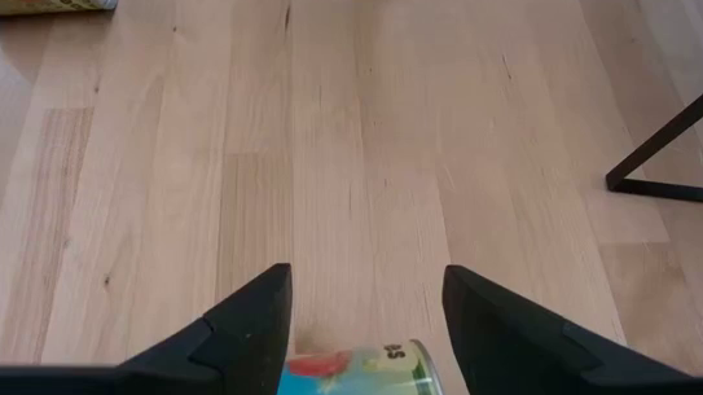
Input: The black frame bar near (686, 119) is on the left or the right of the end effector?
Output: I'm going with right.
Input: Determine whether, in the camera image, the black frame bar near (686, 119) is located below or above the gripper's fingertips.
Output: In the camera image, the black frame bar near (686, 119) is above the gripper's fingertips.
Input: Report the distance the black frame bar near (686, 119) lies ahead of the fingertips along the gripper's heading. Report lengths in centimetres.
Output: Close to 12.3 cm.
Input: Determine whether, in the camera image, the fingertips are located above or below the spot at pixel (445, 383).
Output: The fingertips appear above the spot at pixel (445, 383) in the camera image.
